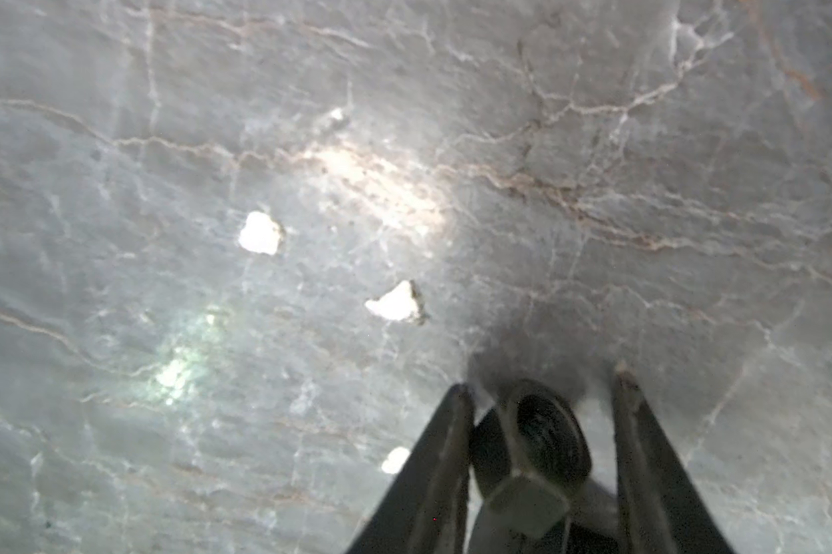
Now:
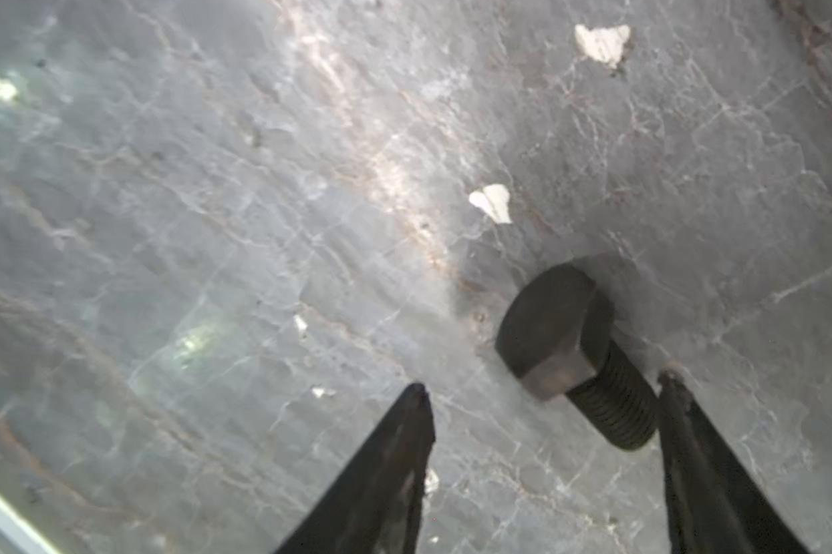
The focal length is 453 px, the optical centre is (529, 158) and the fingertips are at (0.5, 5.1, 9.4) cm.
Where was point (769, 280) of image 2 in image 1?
[691, 409]
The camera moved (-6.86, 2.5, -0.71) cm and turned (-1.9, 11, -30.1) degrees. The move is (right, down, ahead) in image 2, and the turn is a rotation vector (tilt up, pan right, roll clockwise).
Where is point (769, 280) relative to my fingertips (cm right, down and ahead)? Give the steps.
Match in image 1: (691, 409)
Lens distortion: small
Corrected for the turn = (691, 409) rotated by (1.9, -11, 30.1) degrees = (464, 409)
Disparity in x = 464 - 769 = -305 px
Pixels from centre = 464 - 529 = -65 px
Depth = (focal length · move right - pixels from centre · move ahead) / disparity = (453 · (-6.86) - (-65) · (-0.71)) / (-305) = (-3107.58 - 46.15) / (-305) = -3153.73 / (-305) = 10.3 cm
Right of the camera ≈ 5.4 cm
Down from the camera ≈ 2.6 cm
Offset = (right, down, depth) - fingertips = (5.4, 2.6, 10.3) - (0.5, 5.1, 9.4) = (4.9, -2.5, 0.9) cm
If I closed now, would that point be between the fingertips? no
